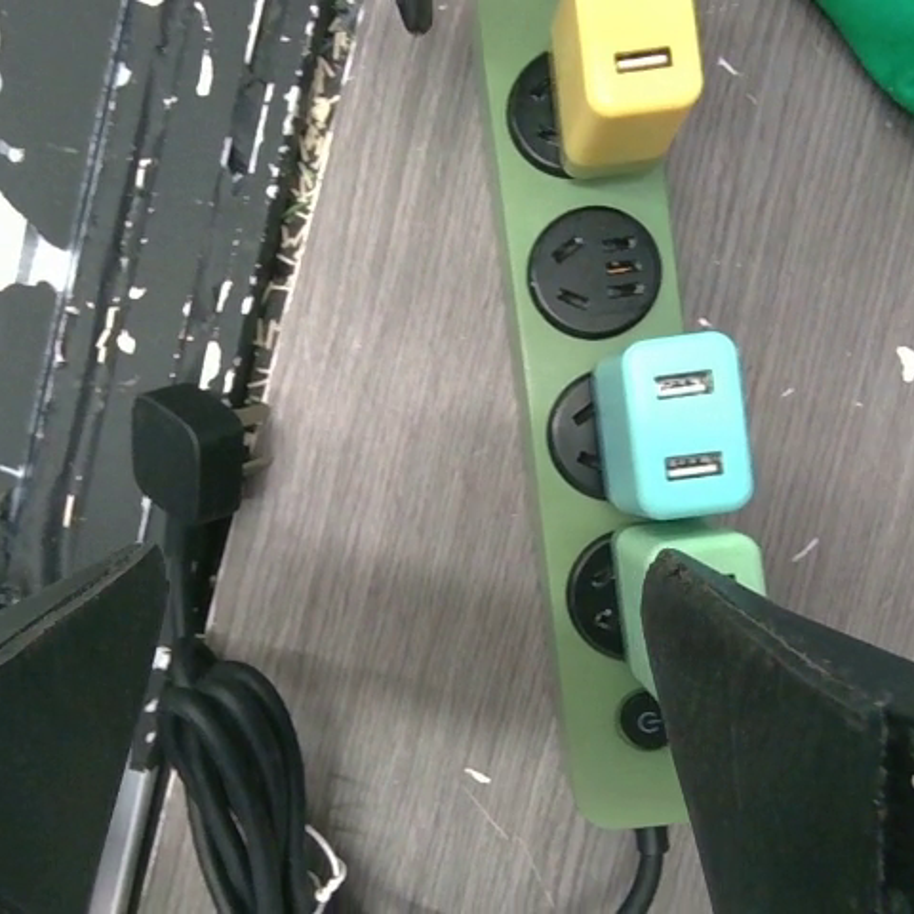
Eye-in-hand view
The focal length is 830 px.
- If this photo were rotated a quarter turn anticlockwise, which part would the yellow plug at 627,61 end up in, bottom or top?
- Top.
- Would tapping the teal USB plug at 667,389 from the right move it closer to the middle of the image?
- Yes.
